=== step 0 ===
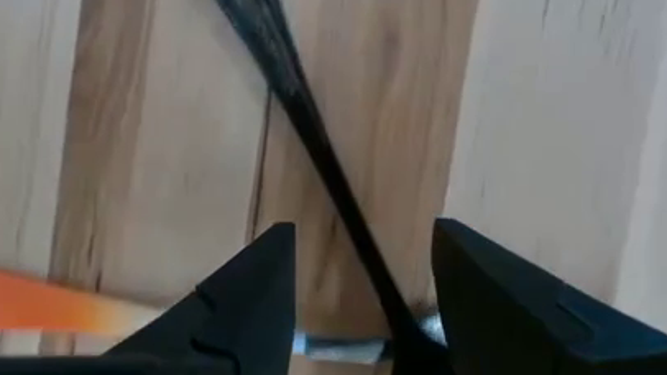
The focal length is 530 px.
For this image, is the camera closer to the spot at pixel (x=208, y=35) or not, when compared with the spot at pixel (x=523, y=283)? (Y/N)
N
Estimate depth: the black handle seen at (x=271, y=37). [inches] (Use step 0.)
4.6
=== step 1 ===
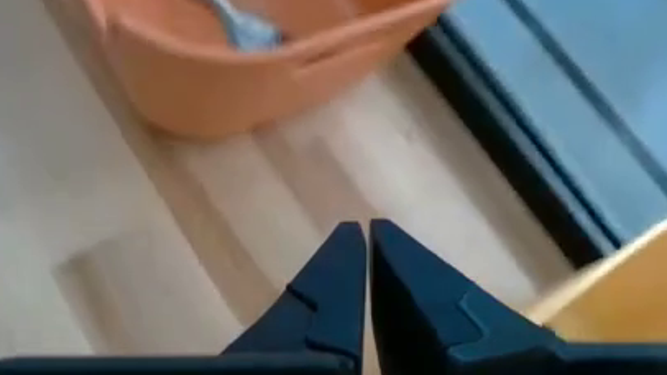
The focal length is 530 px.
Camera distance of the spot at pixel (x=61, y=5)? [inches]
8.3
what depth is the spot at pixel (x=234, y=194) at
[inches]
8.2
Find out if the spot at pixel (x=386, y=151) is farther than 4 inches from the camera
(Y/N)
Y
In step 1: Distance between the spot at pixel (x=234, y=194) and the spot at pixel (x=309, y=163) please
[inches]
1.4
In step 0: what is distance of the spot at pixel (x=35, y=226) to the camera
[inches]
4.8
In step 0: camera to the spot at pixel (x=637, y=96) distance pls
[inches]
4.9
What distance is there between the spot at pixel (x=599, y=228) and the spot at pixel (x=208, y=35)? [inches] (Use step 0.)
4.0
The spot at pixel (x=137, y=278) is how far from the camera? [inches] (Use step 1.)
7.3
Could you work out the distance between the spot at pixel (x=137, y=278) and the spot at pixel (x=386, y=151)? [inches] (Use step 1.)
4.6
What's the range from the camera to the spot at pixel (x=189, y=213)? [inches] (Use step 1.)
7.9
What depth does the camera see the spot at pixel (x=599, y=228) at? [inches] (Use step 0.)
5.0
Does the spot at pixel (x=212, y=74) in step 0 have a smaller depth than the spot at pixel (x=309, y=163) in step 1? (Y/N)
Y
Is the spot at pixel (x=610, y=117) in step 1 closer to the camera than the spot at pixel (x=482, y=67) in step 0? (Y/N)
N
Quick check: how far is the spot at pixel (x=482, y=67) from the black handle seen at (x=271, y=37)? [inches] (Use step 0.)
1.9
